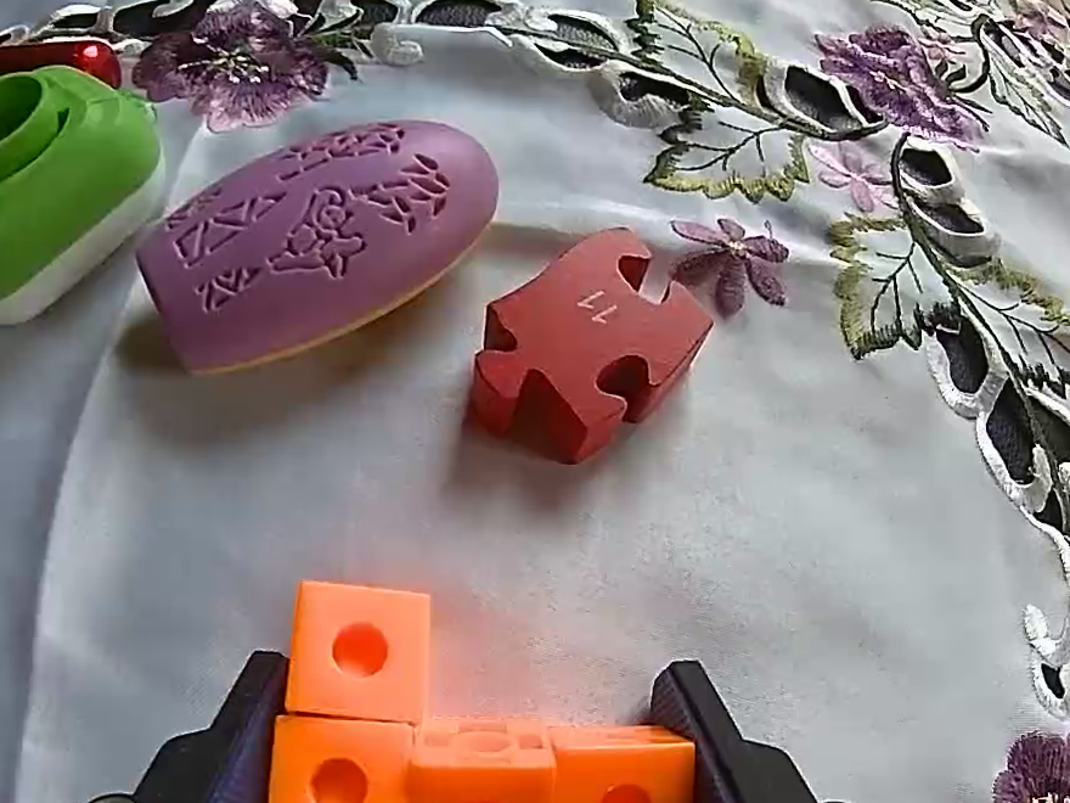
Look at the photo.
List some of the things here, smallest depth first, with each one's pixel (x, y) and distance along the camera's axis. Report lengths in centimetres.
- magenta plastic object: [304, 245]; 12.7 cm
- red puzzle piece block: [575, 353]; 13.2 cm

